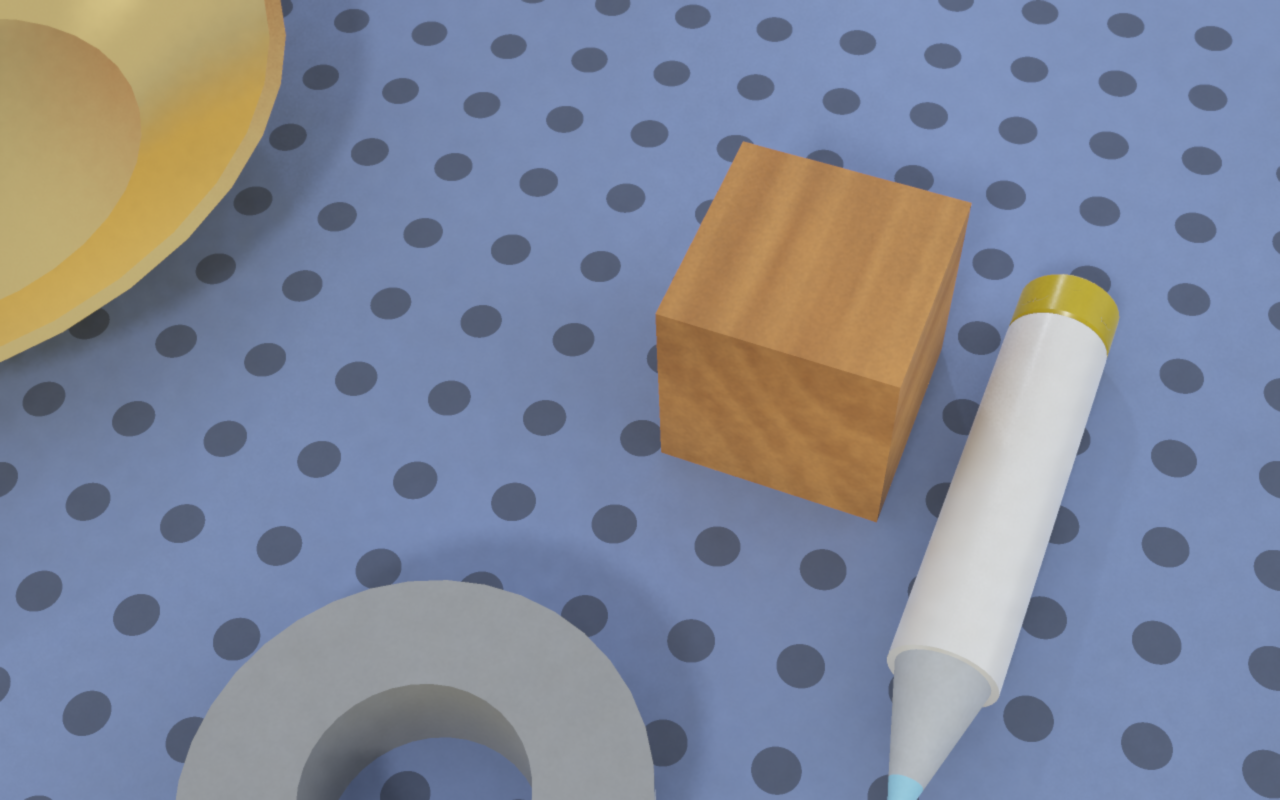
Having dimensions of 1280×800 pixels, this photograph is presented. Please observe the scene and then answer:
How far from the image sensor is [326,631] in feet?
0.741

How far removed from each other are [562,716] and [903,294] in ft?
0.261

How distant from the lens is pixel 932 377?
271 millimetres

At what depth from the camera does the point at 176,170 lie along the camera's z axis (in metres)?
0.291

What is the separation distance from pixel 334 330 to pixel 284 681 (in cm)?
8.0

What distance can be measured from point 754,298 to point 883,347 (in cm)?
2.1

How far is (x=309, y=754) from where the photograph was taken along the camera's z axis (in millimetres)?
215

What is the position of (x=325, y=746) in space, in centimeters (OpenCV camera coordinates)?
(-4.4, 4.9, 21.9)

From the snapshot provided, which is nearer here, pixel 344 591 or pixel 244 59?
pixel 344 591

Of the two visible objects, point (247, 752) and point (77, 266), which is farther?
point (77, 266)

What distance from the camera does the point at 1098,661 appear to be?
24.0cm

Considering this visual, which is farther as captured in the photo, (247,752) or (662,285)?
(662,285)

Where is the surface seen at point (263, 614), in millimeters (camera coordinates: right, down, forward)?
(-60, 34, 249)

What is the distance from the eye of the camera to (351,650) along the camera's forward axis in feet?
0.734

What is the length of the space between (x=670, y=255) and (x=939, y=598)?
9.0 centimetres

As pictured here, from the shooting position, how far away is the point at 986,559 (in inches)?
9.10

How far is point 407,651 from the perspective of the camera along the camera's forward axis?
8.80 inches
